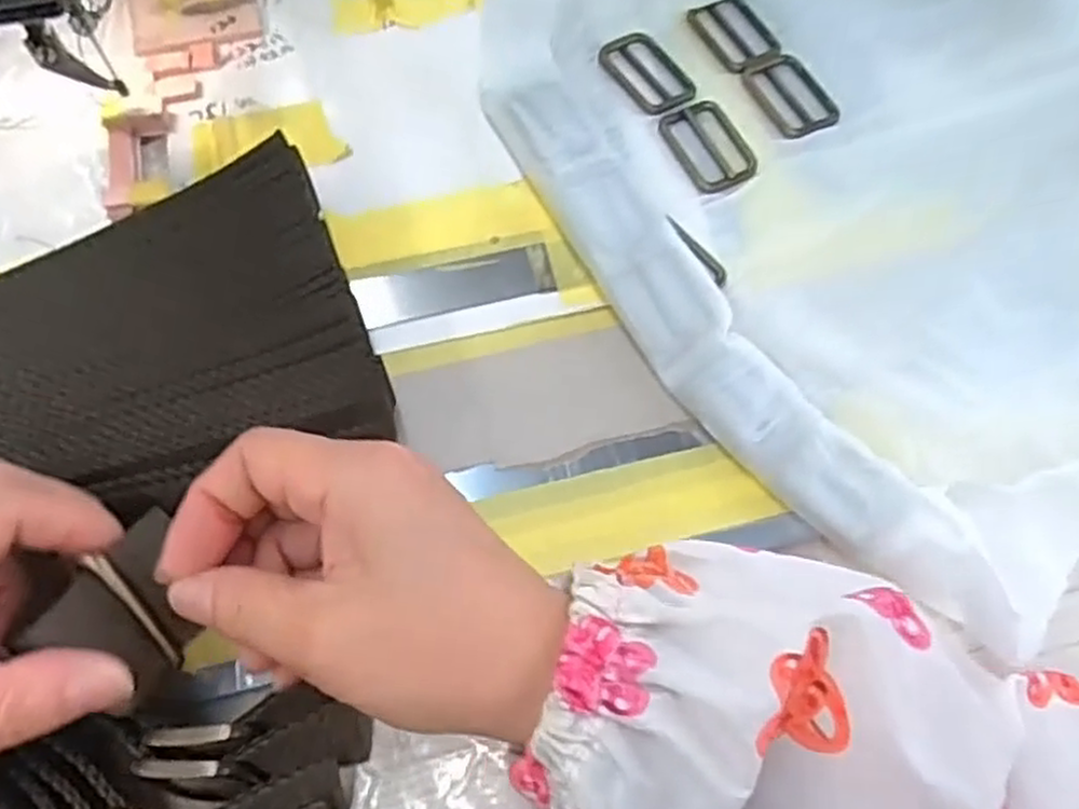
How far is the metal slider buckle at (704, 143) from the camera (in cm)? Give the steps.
Endpoints: (682, 108), (736, 186)
True size ≈ 4.1 cm
Size in pixels = √((736 − 682)² + (186 − 108)²) = 95 px
Focal length ≈ 790 px
Depth = focal length × true size ÷ size in pixels = 790 × 4.1 ÷ 95 = 34.1 cm
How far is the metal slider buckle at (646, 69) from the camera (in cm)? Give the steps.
Endpoints: (615, 39), (677, 107)
True size ≈ 4.1 cm
Size in pixels = √((677 − 615)² + (107 − 39)²) = 92 px
Depth = focal length × true size ÷ size in pixels = 790 × 4.1 ÷ 92 = 35.2 cm
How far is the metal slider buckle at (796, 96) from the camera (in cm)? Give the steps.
Endpoints: (766, 62), (819, 130)
True size ≈ 3.9 cm
Size in pixels = √((819 − 766)² + (130 − 62)²) = 86 px
Depth = focal length × true size ÷ size in pixels = 790 × 3.9 ÷ 86 = 35.8 cm
